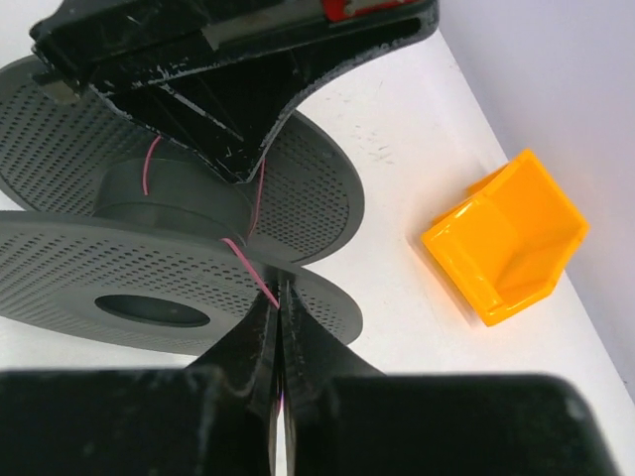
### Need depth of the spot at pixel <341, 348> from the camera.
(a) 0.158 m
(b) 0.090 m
(b)

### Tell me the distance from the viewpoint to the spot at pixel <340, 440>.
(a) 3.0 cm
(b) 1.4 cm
(a)

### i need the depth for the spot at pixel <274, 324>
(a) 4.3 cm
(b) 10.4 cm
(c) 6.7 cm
(b)

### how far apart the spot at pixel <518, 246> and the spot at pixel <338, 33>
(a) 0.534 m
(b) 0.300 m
(a)

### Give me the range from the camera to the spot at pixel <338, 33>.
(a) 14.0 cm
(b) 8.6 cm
(b)

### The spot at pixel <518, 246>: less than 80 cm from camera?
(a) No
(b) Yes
(b)

